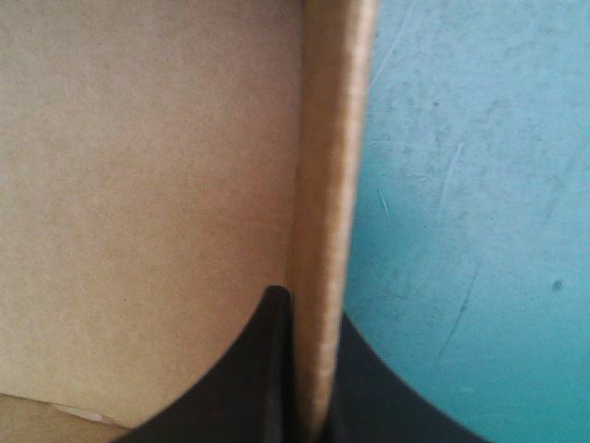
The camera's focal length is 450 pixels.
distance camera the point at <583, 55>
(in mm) about 169 mm
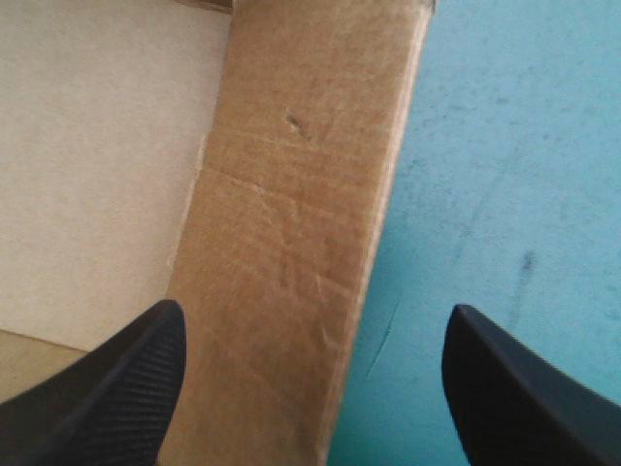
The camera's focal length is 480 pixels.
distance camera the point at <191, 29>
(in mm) about 230 mm
